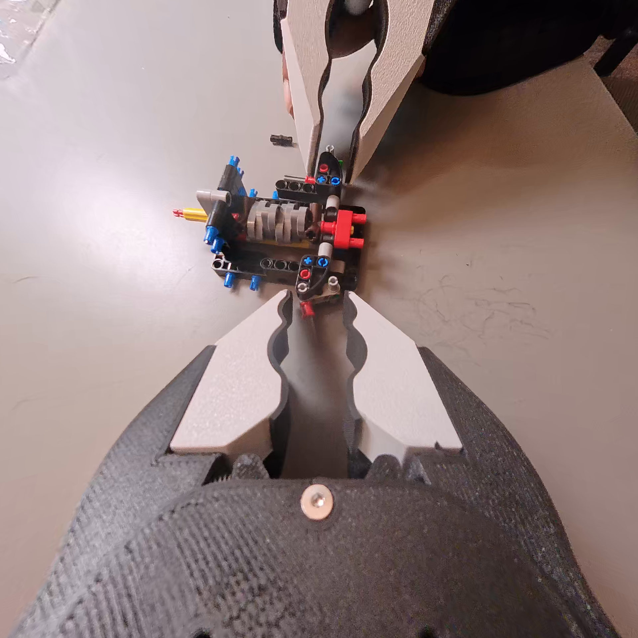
Input: Depth to pixel (x=608, y=184), please. Answer in m.
Output: About 0.190 metres from the camera.
Input: Range to pixel (x=152, y=207) in m?
Output: It's 0.184 metres away.
Input: Camera distance of pixel (x=116, y=43) in m?
Output: Approximately 0.241 metres.
Input: Quick one: depth of pixel (x=132, y=424) in m?
Output: Approximately 0.068 metres.
Input: Work out whether pixel (x=50, y=341) or pixel (x=117, y=55) is the more distant one.
Output: The farther one is pixel (x=117, y=55).
Input: So how far away from us is pixel (x=435, y=373) in this picture in m?
Output: Maybe 0.084 metres.
